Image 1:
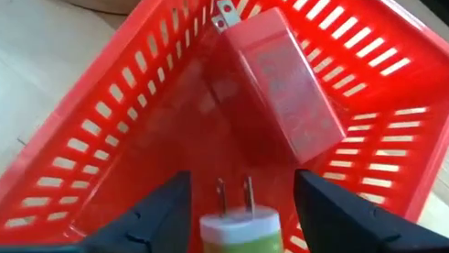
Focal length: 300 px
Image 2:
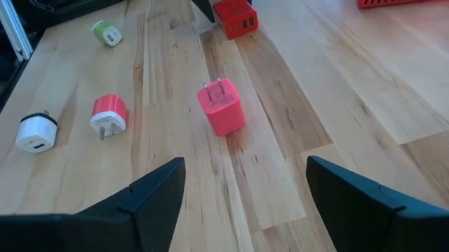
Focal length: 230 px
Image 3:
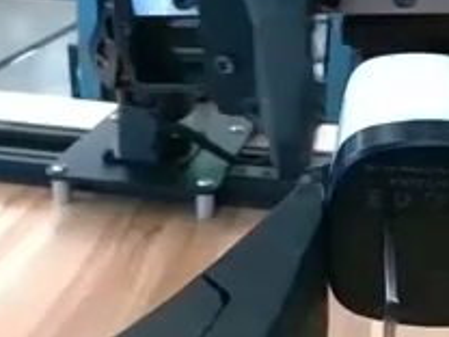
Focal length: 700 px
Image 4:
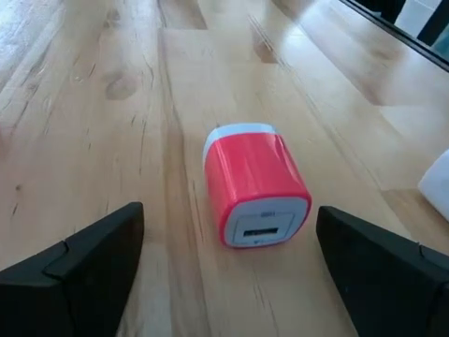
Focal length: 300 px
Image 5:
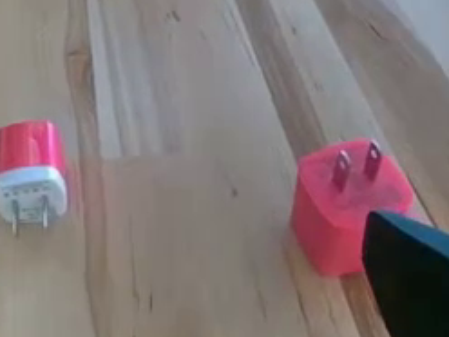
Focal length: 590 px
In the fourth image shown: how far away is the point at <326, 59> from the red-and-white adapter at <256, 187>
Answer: 18.7 cm
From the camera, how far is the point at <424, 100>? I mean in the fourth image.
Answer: 20.9 cm
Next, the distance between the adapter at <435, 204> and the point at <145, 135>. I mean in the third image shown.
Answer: 46.1 cm
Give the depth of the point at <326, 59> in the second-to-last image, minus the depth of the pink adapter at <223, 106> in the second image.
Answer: 4.4 cm
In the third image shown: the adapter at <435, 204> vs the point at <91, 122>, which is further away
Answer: the point at <91, 122>
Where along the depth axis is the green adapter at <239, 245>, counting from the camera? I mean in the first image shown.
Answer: 10.9 cm
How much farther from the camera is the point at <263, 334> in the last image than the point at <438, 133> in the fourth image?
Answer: 4.3 cm
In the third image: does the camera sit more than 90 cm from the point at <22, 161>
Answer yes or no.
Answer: no
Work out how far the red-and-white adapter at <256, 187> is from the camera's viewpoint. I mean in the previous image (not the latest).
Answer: 8.6 cm
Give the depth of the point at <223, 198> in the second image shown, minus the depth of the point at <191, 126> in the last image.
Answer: -10.4 cm
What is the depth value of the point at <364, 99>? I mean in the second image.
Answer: 20.9 cm
